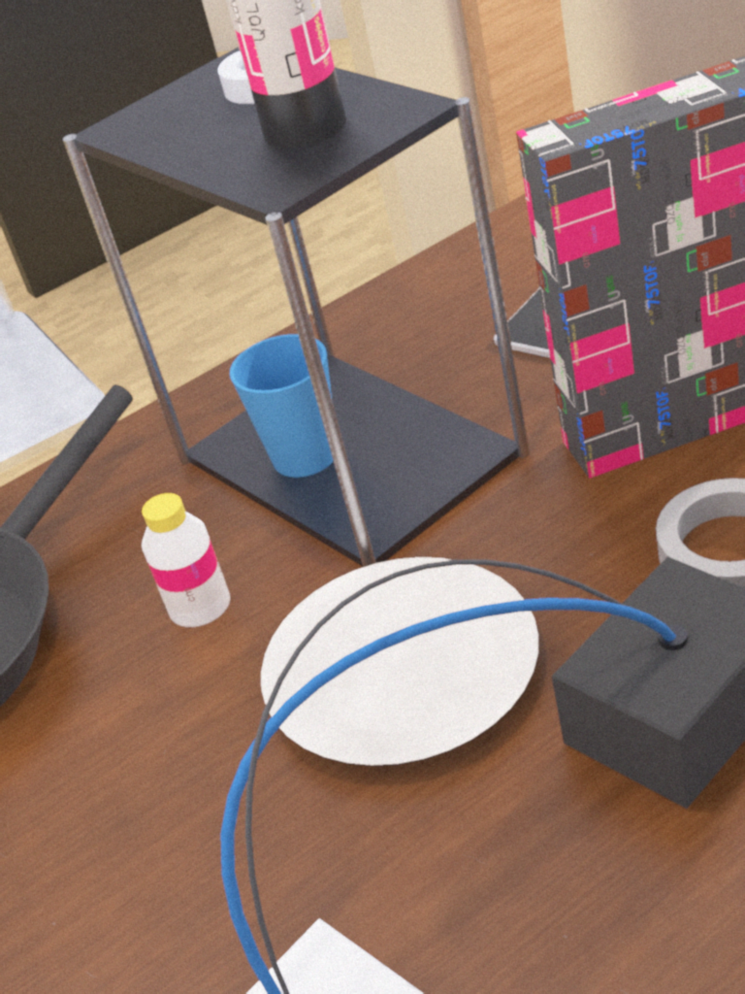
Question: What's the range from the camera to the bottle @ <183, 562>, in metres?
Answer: Depth: 1.088 m.

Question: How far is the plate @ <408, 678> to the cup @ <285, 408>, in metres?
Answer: Just about 0.261 m.

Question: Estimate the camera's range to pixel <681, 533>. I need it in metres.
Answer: Roughly 1.086 m.

